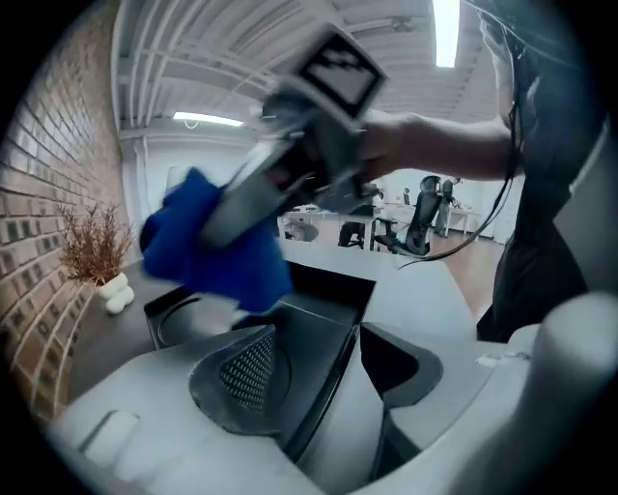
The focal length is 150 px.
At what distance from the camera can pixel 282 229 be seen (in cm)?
193.2

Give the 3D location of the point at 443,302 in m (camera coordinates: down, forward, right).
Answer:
(0.111, 0.234, 0.273)

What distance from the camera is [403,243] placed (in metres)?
1.335

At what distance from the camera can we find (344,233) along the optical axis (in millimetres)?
2232

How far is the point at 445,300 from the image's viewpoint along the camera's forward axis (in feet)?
0.783

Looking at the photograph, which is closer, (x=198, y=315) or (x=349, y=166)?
(x=349, y=166)

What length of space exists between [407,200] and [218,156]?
17.265ft

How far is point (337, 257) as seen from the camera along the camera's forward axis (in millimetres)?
480

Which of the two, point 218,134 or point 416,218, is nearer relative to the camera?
point 416,218

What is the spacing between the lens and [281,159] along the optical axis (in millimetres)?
100

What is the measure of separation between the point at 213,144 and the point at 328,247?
157.51 inches

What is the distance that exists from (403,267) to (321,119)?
423 millimetres

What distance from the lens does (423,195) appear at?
1.123 metres

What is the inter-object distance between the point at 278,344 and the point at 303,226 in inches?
79.14

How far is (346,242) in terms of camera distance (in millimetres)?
2275

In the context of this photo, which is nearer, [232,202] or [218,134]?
[232,202]

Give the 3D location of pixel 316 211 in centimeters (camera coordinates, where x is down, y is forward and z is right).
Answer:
(-42.4, 160.7, 4.0)
